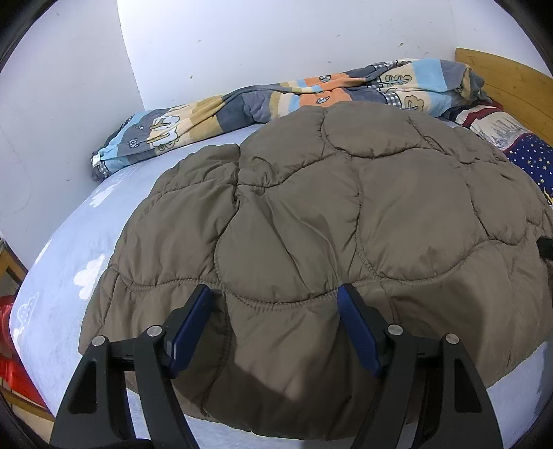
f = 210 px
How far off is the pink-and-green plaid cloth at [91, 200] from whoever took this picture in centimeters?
not in this picture
patchwork blanket visible?
yes
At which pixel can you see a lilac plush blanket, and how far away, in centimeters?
not in frame
